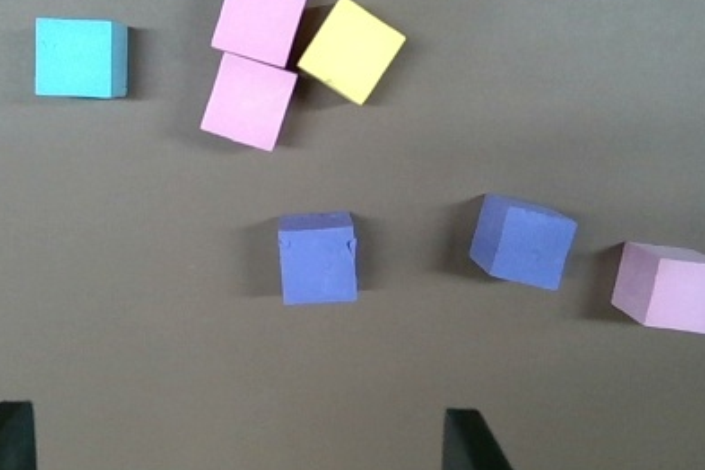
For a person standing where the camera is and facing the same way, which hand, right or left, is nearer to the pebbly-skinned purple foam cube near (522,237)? right
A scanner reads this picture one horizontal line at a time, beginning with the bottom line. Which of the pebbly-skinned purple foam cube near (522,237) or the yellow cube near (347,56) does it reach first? the pebbly-skinned purple foam cube
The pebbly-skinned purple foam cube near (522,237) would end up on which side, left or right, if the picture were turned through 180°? left
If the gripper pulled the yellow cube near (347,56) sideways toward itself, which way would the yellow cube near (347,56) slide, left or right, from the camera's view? left
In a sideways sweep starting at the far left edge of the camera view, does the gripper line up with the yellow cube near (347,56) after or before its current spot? after
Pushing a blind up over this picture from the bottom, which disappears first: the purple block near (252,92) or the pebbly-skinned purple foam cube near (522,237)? the pebbly-skinned purple foam cube
